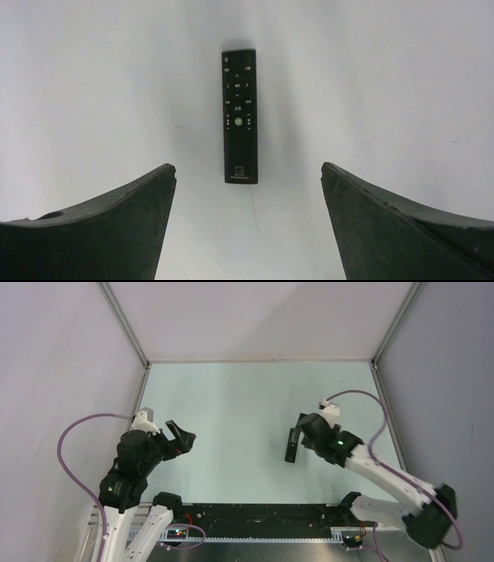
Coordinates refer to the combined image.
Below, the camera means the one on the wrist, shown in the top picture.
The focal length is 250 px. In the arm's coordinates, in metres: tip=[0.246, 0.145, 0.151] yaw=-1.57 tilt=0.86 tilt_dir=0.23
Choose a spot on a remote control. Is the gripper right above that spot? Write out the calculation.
Remote control: at (239, 116)
Where the gripper would land: (280, 148)
Gap right in the image ≈ -0.044 m
Gap up in the image ≈ 0.036 m
Image right, in the arm's axes = (cos(yaw), sin(yaw)) = (cos(-1.57), sin(-1.57)) = (0.001, -1.000)
Image up, in the arm's axes = (-sin(yaw), cos(yaw)) = (1.000, 0.001)
Move = gap right × image right + gap up × image up = -0.044 × (0.001, -1.000) + 0.036 × (1.000, 0.001) = (0.036, 0.044) m
Target = tip + move = (0.246, 0.145) + (0.036, 0.044) = (0.282, 0.189) m
Length of the move = √(0.036² + 0.044²) = 0.057 m
Lined up (within 0.02 m)? 0.057 ≥ 0.02, so no
